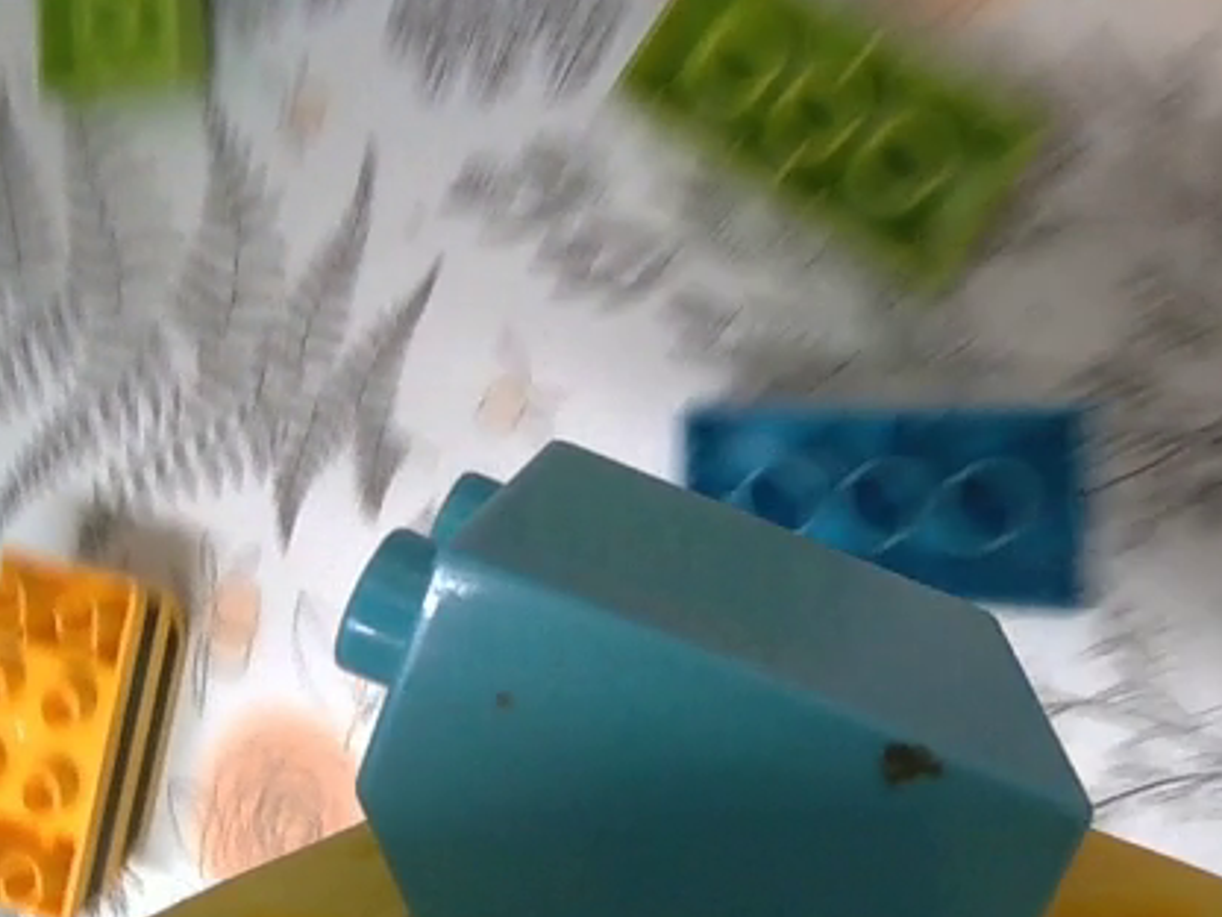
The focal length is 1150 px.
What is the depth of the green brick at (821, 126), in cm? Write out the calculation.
Physical size ≈ 3.0 cm
Edges: (779, 192), (881, 34)
Size in the image = √((881 − 779)² + (192 − 34)²) = 188 px
Distance = focal length × physical size / size in the image = 1150 × 3.0 / 188 = 18.4 cm
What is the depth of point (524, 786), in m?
0.07
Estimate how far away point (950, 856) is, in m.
0.07
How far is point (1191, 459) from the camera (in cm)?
19.0
